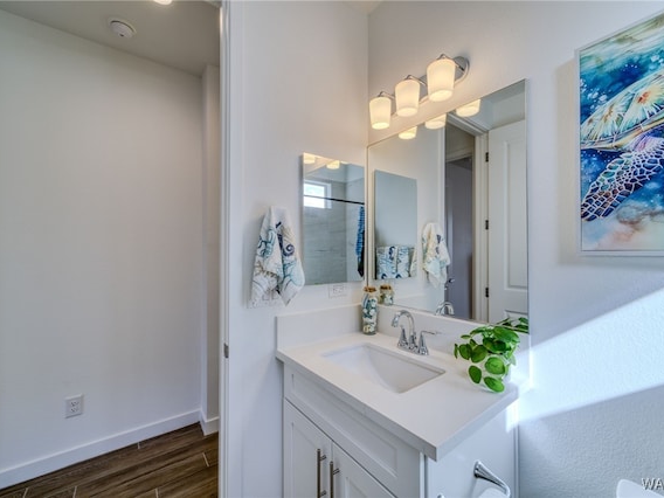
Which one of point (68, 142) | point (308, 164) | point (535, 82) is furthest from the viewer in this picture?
point (68, 142)

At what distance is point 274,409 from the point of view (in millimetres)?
1329

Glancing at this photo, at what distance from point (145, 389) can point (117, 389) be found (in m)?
0.17

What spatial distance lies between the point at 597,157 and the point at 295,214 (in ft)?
3.79

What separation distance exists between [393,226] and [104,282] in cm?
191

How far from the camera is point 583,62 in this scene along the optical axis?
884 millimetres

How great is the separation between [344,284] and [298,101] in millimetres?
1015

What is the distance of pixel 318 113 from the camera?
151 centimetres

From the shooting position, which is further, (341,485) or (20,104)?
(20,104)

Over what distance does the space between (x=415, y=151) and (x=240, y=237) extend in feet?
3.27

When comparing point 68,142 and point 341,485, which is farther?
point 68,142

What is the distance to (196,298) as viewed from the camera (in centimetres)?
217

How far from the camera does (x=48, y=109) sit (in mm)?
1653

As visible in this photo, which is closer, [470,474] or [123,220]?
[470,474]

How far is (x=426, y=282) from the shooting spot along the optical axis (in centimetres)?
139

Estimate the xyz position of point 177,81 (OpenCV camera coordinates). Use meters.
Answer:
(-1.18, -1.27, 2.09)

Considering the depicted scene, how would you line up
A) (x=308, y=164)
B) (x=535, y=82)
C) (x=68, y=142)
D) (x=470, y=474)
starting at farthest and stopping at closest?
(x=68, y=142), (x=308, y=164), (x=535, y=82), (x=470, y=474)

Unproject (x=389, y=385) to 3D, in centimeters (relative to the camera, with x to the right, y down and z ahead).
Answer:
(26, 62, 126)

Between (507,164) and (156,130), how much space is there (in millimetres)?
2236

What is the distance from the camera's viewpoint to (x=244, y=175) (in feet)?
4.13

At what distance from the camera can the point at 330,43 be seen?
1570mm

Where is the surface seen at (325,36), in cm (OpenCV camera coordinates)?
(-4, -119, 155)

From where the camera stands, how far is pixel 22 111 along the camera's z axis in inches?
62.5
